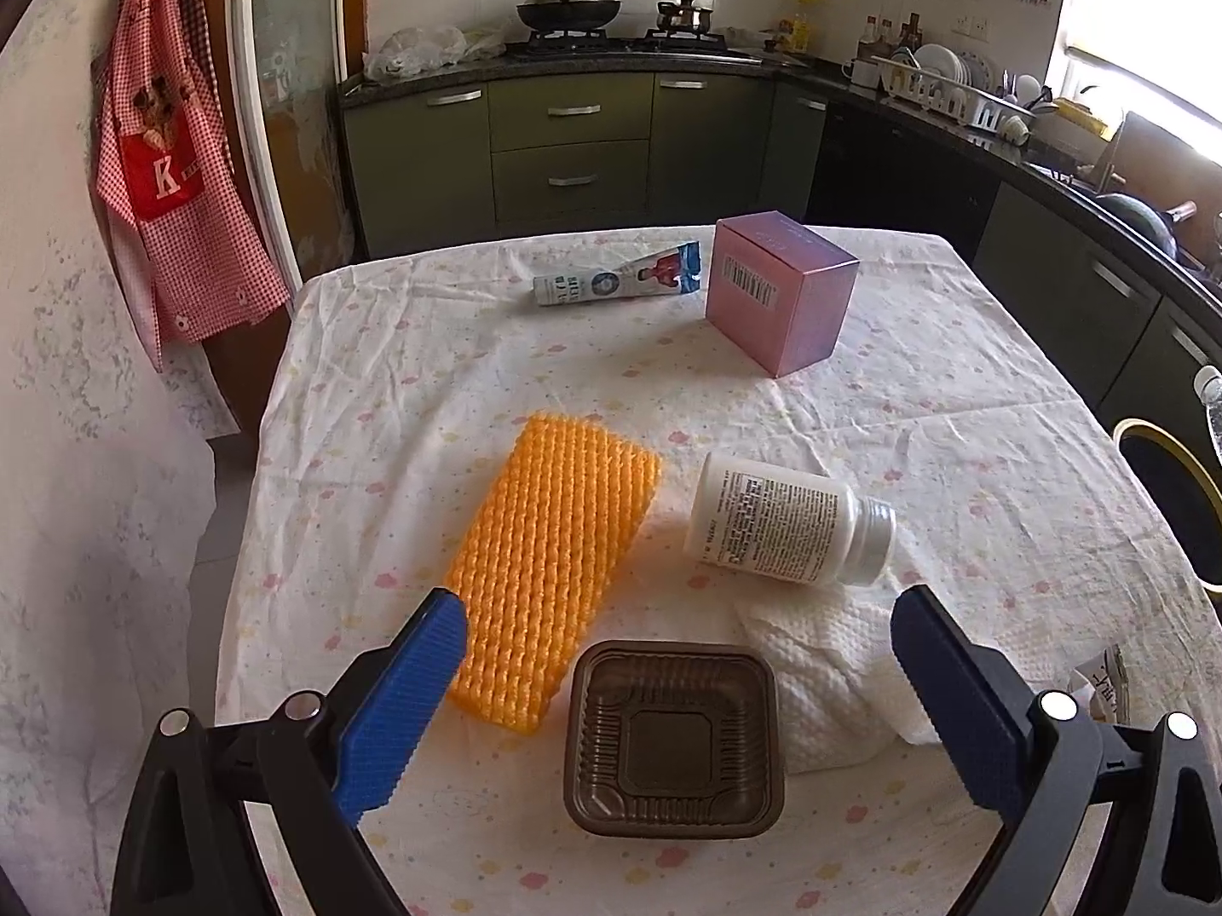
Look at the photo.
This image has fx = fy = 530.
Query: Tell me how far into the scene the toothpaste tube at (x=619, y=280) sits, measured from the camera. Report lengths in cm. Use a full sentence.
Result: The distance from the camera to the toothpaste tube at (x=619, y=280) is 35.4 cm.
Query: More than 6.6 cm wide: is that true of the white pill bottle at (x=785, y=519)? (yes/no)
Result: no
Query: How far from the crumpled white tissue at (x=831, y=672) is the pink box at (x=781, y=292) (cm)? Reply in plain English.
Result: Straight-line distance, the pink box at (x=781, y=292) to the crumpled white tissue at (x=831, y=672): 20.5 cm.
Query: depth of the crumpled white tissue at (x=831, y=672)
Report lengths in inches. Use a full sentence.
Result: Measured from the camera, the crumpled white tissue at (x=831, y=672) is 7.3 in away.
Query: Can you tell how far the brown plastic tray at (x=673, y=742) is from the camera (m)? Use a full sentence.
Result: Relative to the camera, the brown plastic tray at (x=673, y=742) sits at a depth of 0.176 m.
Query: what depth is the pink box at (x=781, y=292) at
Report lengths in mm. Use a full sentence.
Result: The distance between the lens and the pink box at (x=781, y=292) is 288 mm.
